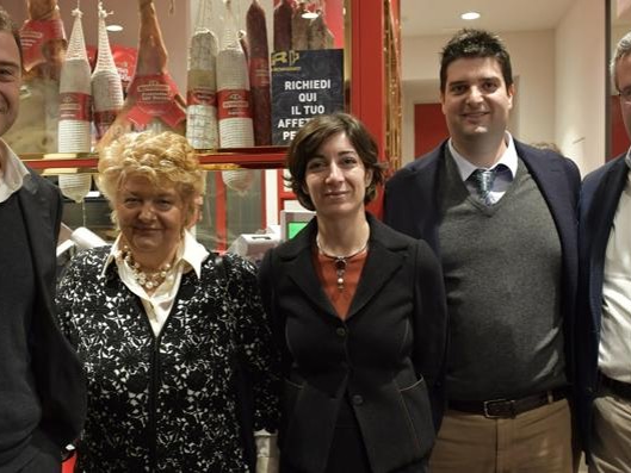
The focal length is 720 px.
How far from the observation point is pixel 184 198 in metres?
1.84

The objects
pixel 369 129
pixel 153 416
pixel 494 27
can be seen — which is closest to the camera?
pixel 153 416

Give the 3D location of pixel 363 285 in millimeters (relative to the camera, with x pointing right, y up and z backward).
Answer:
(117, -121, -1798)

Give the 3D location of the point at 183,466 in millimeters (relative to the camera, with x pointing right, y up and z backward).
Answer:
(-319, -554, -1728)

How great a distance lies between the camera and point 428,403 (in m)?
1.86

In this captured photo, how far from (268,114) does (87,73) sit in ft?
1.98

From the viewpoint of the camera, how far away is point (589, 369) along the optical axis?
2.00 meters

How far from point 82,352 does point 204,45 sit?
0.96 meters

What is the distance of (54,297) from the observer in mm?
1591

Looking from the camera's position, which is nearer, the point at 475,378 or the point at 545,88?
the point at 475,378

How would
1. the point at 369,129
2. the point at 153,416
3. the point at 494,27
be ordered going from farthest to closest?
1. the point at 494,27
2. the point at 369,129
3. the point at 153,416

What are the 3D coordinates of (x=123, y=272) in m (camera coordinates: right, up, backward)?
(-0.49, -0.09, -1.81)

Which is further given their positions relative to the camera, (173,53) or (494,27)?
(494,27)

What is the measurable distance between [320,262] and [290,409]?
38cm

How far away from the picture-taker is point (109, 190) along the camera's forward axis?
1.83 meters

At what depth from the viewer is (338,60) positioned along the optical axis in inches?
79.2

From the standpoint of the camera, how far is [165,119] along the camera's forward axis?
85.7 inches

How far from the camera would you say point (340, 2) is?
2.04 metres

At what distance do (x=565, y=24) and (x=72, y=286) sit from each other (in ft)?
23.8

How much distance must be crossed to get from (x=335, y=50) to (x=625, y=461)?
136 cm

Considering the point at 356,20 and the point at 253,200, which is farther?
the point at 253,200

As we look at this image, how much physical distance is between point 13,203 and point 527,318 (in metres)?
1.32

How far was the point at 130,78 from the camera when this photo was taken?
7.39ft
